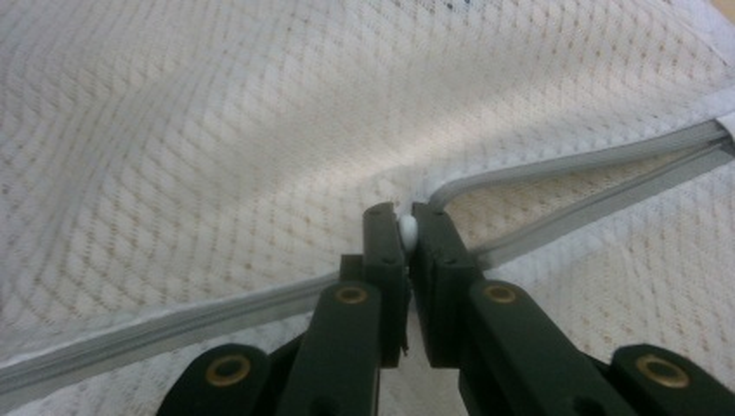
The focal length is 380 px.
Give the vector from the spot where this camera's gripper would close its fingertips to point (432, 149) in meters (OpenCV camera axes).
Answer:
(0.014, -0.027, 0.021)

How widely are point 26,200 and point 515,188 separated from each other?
6.61 inches

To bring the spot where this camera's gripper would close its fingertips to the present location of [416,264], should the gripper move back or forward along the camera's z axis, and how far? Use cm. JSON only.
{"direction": "back", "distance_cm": 2.8}

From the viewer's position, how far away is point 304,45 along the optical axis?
144 mm

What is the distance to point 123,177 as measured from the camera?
0.427 ft

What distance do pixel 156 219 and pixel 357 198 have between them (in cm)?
7.0

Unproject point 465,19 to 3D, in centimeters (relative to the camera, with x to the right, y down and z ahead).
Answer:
(3.8, -7.3, 14.5)

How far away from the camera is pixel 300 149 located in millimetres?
138

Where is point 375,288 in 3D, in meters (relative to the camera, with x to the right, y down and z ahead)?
(0.002, 0.015, 0.068)

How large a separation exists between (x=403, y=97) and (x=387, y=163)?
0.098 ft

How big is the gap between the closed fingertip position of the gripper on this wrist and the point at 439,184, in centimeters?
1.9

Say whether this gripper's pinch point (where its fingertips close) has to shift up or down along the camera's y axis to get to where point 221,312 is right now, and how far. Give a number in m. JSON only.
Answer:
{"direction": "down", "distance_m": 0.022}

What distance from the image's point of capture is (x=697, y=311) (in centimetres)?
12.5

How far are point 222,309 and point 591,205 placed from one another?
4.44 inches

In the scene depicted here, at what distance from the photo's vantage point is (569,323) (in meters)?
0.10

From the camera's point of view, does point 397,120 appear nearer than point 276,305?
No

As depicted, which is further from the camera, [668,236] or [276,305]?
[668,236]

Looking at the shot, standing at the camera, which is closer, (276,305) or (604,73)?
(276,305)

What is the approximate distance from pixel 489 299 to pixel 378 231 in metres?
0.03

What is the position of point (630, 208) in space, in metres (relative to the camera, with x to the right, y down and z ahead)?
(0.084, 0.000, 0.119)

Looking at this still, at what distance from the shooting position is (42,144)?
140 mm

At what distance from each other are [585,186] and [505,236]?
0.03m

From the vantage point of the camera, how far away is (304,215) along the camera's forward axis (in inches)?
5.26

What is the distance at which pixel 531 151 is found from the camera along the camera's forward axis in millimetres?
119

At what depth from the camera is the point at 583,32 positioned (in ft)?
0.48
